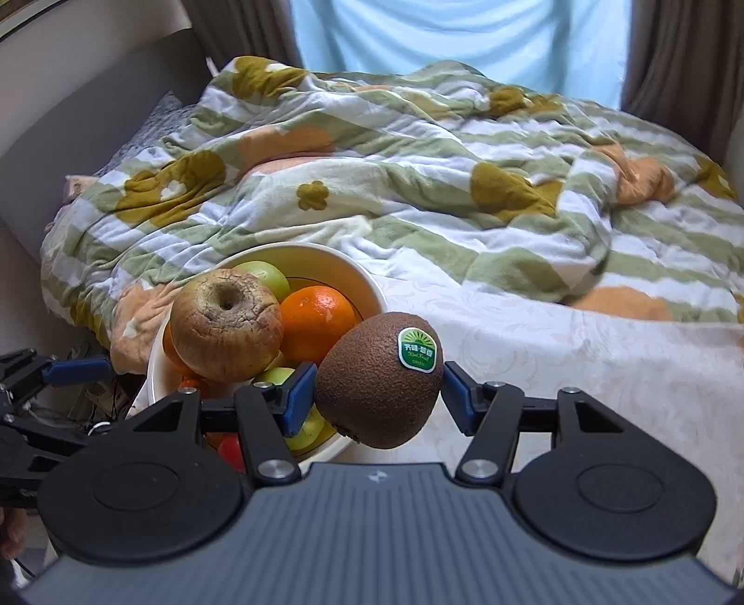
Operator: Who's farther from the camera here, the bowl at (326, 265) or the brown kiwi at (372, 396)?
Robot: bowl
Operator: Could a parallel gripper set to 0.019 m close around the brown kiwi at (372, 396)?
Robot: Nope
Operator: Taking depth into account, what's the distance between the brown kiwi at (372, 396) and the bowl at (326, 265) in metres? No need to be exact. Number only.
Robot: 0.17
